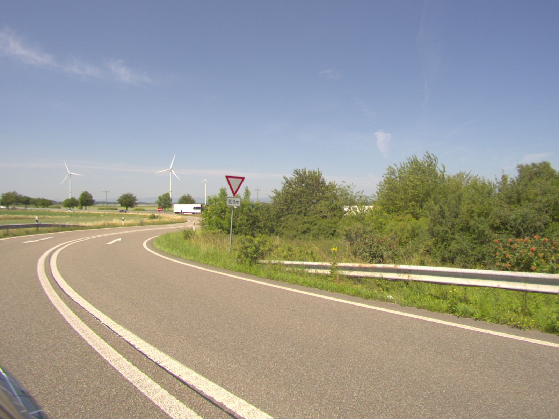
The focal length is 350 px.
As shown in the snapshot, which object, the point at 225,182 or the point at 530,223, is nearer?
the point at 225,182

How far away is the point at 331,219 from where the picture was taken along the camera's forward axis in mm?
39180

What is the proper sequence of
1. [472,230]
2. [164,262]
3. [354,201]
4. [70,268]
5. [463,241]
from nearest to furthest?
1. [70,268]
2. [164,262]
3. [463,241]
4. [472,230]
5. [354,201]

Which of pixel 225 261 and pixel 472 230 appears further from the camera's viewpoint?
pixel 472 230

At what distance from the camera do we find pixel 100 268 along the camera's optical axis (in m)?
10.6

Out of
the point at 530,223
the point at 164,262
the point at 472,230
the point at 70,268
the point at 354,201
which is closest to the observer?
the point at 70,268

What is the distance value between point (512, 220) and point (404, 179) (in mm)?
21030

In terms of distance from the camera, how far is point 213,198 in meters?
34.5

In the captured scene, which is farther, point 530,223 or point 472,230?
point 472,230

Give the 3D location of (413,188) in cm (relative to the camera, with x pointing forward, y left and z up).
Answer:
(3378, -1305, 198)

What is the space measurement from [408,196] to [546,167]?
129ft

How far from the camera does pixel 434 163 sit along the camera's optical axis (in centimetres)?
3624

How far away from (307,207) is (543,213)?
25.3 m

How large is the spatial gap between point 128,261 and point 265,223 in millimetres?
23856

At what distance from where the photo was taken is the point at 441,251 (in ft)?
55.4

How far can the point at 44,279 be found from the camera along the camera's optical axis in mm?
8539

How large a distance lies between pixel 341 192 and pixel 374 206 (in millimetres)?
4352

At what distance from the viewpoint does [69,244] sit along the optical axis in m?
19.3

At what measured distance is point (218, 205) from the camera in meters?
34.4

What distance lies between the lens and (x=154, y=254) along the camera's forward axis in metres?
15.6

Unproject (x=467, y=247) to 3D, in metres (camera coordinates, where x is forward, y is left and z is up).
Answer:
(15.06, -8.18, -1.61)

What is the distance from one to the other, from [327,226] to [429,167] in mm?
12328

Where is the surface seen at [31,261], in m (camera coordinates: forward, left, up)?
(12.20, 8.57, -1.73)
